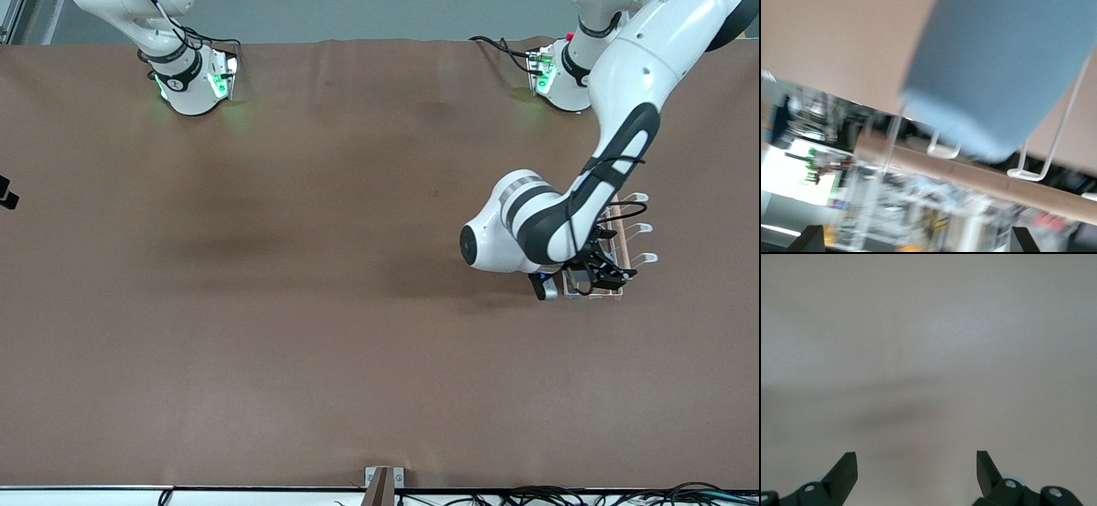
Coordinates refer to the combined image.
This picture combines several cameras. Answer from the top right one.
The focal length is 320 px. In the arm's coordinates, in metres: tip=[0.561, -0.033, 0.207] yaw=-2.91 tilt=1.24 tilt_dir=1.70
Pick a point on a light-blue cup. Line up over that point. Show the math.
Light-blue cup: pixel (1025, 33)
Going straight down, the gripper lands at: (942, 155)
Gap right in the picture: about 0.022 m
Gap up in the picture: about 0.052 m
Picture right, in the arm's axes = (cos(yaw), sin(yaw)) = (cos(-2.91), sin(-2.91)) = (-0.973, -0.230)
Picture up, in the arm's axes = (-sin(yaw), cos(yaw)) = (0.230, -0.973)
Move = gap right * picture right + gap up * picture up = 0.022 * (-0.973, -0.230) + 0.052 * (0.230, -0.973) = (-0.009, -0.056) m
New position = tip + move = (0.561, -0.033) + (-0.009, -0.056) = (0.552, -0.089) m
Length of the move = sqrt((-0.009)^2 + (-0.056)^2) = 0.057 m
Lined up before moving (within 0.02 m)? 0.057 >= 0.02, so no
